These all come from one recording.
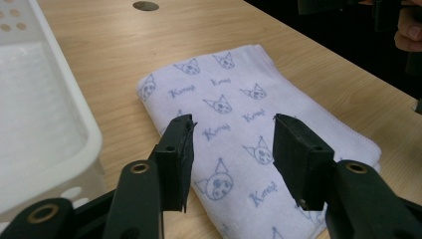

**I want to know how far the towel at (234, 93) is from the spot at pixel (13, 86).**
around 0.232m

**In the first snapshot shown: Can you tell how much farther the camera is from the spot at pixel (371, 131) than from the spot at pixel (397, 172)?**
around 0.038m

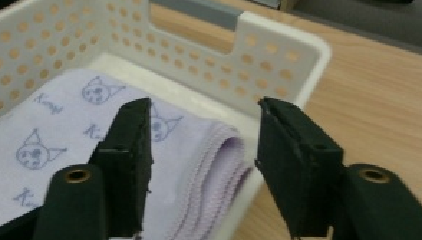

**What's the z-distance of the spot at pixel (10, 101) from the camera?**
around 0.234m

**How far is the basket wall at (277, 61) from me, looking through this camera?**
around 0.214m

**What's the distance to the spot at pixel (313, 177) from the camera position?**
around 0.074m

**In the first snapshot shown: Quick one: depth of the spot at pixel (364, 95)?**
around 0.318m

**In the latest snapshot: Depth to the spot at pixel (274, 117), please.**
around 0.092m

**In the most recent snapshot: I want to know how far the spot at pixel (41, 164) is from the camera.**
around 0.186m

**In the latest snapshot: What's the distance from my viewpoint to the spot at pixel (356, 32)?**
around 1.355m

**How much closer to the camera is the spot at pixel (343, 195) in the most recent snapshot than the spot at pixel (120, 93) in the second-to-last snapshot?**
0.171m

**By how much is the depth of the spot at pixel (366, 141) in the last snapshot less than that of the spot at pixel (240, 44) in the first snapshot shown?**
0.116m

